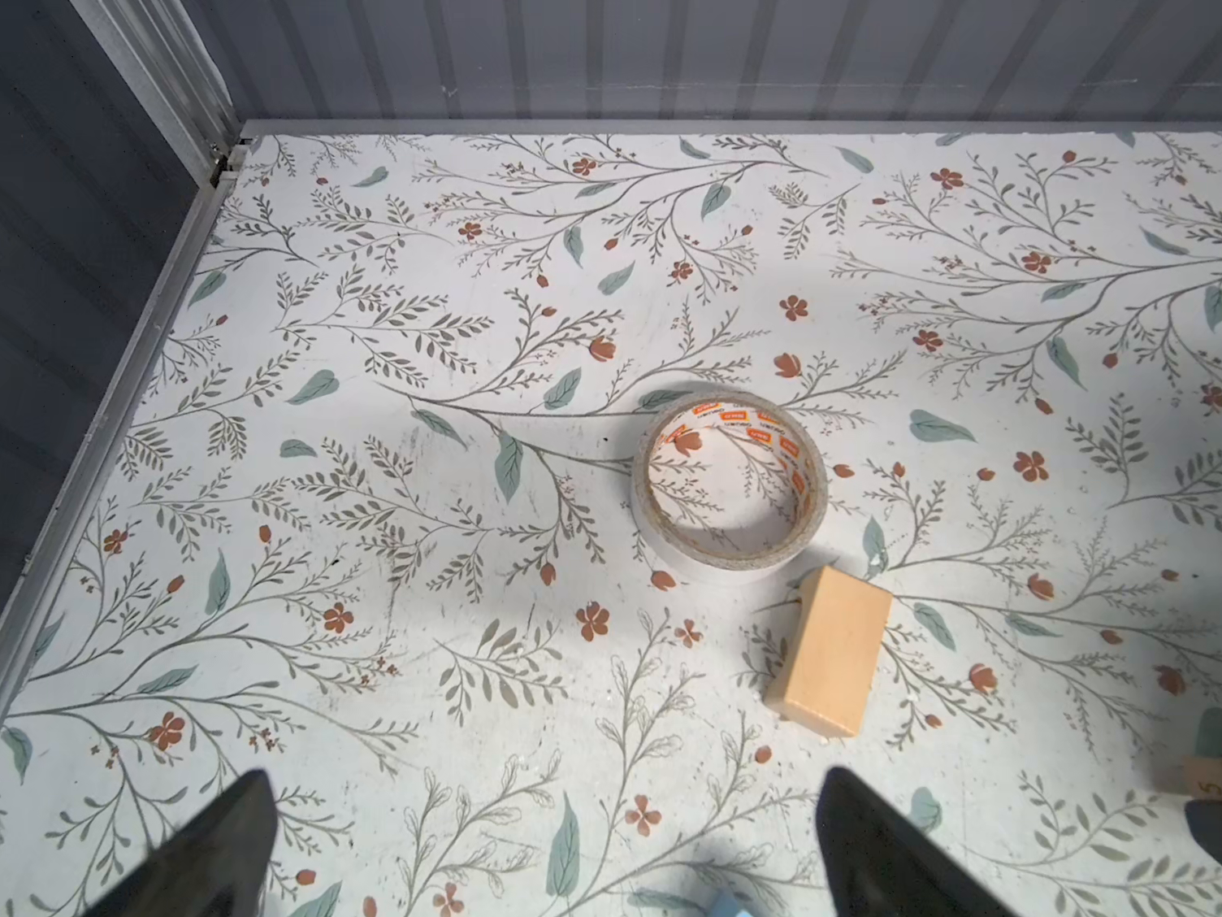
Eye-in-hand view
Does the tape roll at x=730, y=493 stretch wider than 200 mm?
Answer: No
Camera distance of the flowered table cover at x=367, y=597 (millimetres)? A rough figure will do.
Answer: 280
Camera-to-tape roll at x=730, y=493 range (millimetres)? A rough figure will do.
Answer: 287
